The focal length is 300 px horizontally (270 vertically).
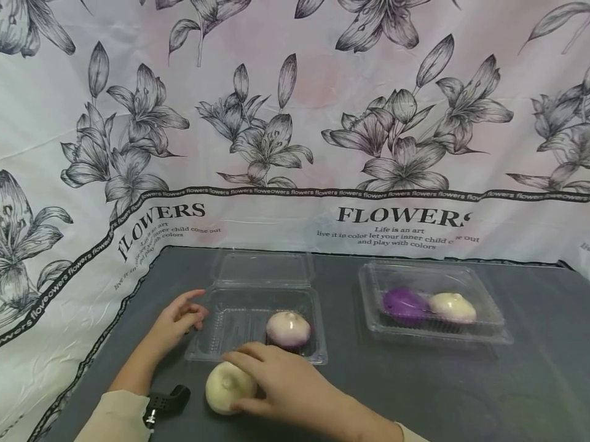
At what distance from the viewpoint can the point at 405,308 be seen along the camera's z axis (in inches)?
23.18

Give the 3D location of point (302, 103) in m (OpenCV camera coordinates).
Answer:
(0.013, -0.254, 0.586)

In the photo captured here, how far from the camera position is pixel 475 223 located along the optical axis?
723 mm

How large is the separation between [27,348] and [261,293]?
38.7cm

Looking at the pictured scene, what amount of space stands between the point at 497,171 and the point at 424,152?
0.164 meters

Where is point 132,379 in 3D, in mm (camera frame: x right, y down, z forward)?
(-242, 262, 420)

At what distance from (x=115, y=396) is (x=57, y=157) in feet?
1.206

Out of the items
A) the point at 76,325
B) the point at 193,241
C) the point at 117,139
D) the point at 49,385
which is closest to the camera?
the point at 49,385

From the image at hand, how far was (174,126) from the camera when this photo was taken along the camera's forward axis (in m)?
0.574

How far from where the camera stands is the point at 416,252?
0.772 metres

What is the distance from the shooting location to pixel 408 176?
673 mm

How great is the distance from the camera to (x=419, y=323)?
23.97 inches

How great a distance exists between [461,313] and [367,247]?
0.254 m

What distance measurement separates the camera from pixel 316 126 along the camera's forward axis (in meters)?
0.615

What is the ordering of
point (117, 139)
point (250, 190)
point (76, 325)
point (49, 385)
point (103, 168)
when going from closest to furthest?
point (49, 385), point (76, 325), point (103, 168), point (117, 139), point (250, 190)

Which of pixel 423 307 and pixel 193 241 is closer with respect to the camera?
pixel 423 307

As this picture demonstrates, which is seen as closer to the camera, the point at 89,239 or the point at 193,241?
the point at 89,239

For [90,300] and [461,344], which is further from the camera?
[461,344]

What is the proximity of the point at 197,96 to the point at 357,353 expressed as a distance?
1.971 ft

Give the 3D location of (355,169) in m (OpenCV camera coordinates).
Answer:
(0.128, -0.123, 0.659)

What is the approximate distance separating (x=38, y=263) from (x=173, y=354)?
286mm

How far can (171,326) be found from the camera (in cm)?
47.9

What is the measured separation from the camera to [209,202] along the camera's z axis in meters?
0.708
